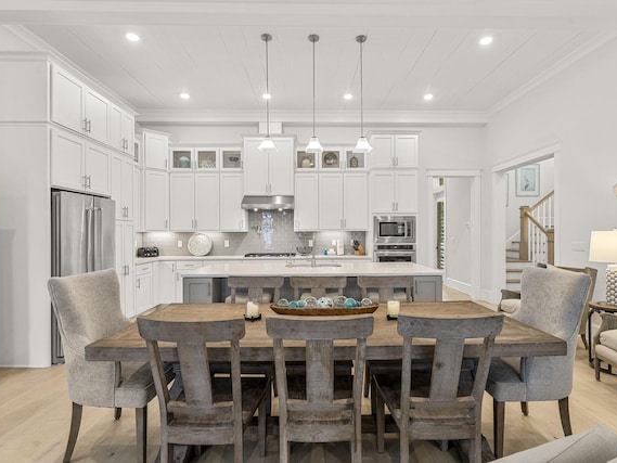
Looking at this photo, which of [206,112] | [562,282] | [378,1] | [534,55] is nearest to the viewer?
[562,282]

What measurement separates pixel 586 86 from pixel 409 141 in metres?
2.39

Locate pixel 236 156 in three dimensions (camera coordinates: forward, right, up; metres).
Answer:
(6.32, -1.18, 1.24)

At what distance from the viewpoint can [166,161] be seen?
6.19 metres

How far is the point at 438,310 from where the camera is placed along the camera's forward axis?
2482mm

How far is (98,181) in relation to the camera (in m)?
4.34

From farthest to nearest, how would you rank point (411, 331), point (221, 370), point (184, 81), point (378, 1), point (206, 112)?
point (206, 112) → point (184, 81) → point (378, 1) → point (221, 370) → point (411, 331)

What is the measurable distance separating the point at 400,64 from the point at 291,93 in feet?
5.45

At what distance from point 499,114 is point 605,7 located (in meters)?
3.02

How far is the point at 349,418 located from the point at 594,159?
3.97 m

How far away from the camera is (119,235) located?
15.9 feet

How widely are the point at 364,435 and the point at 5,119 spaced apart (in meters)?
4.10

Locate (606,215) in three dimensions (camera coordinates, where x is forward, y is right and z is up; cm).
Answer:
(378, 305, 17)

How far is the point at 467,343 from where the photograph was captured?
5.86 ft

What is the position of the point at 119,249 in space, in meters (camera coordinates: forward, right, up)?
(4.87, -2.38, -0.23)

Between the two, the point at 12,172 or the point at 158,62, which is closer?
the point at 12,172

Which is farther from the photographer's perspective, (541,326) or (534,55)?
(534,55)

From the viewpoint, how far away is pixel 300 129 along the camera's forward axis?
21.5 ft

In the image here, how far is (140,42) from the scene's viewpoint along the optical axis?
13.3 ft

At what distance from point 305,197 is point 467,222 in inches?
123

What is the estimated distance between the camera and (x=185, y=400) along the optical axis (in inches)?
70.3

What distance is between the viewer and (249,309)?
2.29 meters

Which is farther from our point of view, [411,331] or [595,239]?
[595,239]
